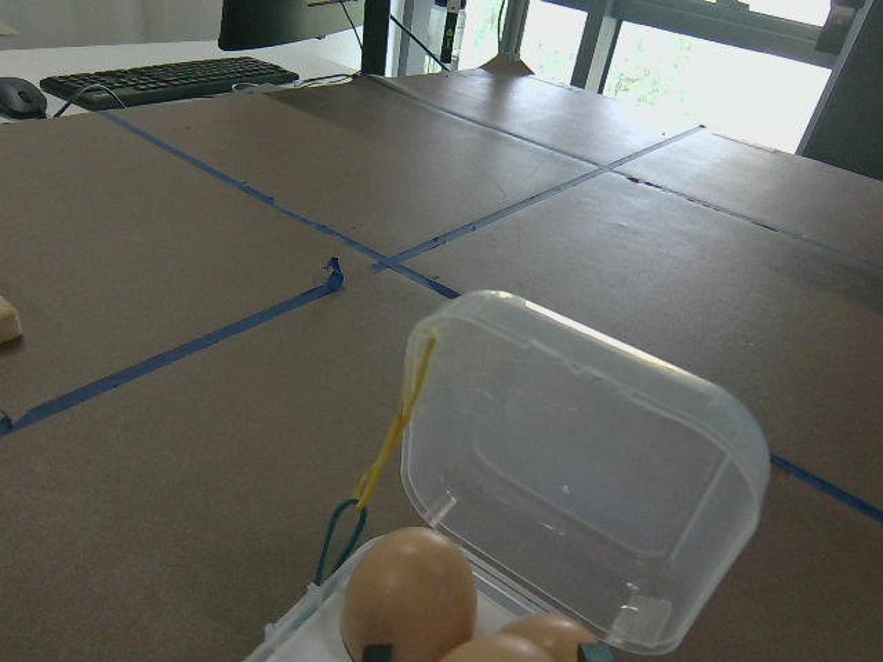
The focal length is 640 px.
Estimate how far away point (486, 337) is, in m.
0.18
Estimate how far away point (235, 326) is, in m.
0.39
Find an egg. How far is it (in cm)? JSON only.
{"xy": [409, 596], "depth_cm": 19.0}
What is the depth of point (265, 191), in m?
0.57
